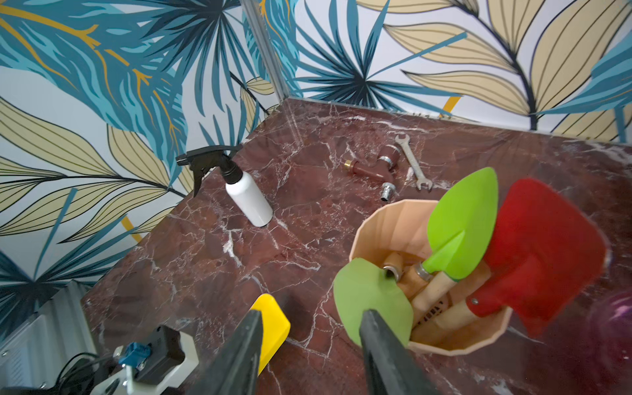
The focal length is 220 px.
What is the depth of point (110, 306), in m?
0.431
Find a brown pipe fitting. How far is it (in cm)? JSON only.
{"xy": [378, 171], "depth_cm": 42.0}
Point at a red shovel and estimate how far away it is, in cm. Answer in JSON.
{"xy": [547, 254], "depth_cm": 14.0}
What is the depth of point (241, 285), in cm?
38.3
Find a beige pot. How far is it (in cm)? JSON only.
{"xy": [391, 231], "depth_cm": 28.8}
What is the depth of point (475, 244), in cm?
19.5
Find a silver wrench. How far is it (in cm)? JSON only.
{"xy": [422, 181], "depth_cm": 40.1}
